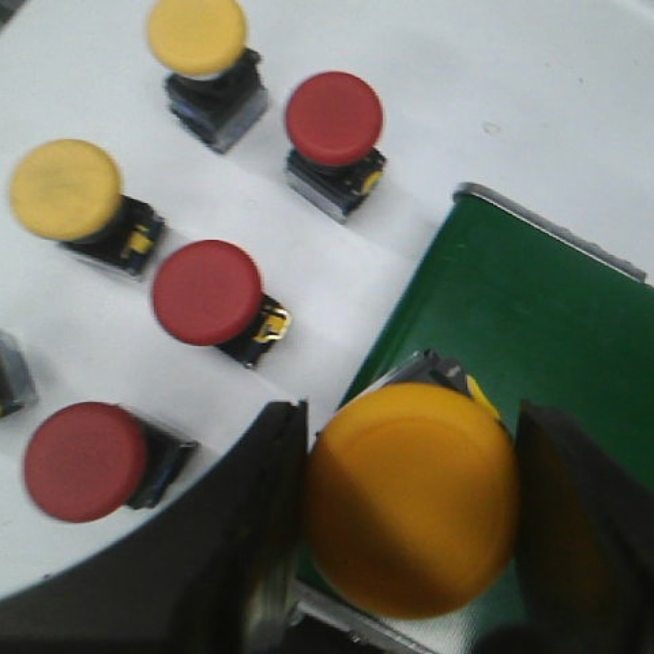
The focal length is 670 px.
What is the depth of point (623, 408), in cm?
24.4
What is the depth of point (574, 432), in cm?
11.0
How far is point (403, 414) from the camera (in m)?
0.11
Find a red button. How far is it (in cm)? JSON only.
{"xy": [333, 112], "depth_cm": 25.2}
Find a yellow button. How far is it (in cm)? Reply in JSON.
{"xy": [66, 187], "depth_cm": 23.6}
